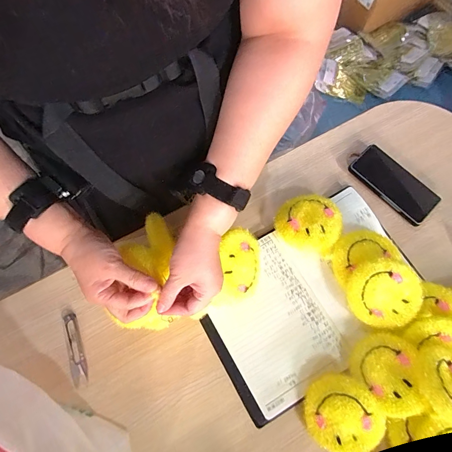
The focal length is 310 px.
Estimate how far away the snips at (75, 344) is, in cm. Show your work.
Opposite edges: (70, 309), (81, 386)
Actual size: about 12.8 cm
Size in pixels = sqrt((81 - 70)^2 + (386 - 309)^2) = 78 px
Distance from the camera = focal length * actual size / size in pixels = 310 * 12.8 / 78 = 50.9 cm
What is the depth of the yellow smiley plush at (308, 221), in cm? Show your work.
Opposite edges: (273, 225), (342, 225)
Actual size: about 12.2 cm
Size in pixels = 342 - 273 = 69 px
Distance from the camera = focal length * actual size / size in pixels = 310 * 12.2 / 69 = 54.8 cm
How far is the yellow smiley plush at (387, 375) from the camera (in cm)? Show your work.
Opposite edges: (387, 332), (387, 418)
Actual size: about 12.5 cm
Size in pixels = 418 - 332 = 86 px
Distance from the camera = focal length * actual size / size in pixels = 310 * 12.5 / 86 = 45.1 cm
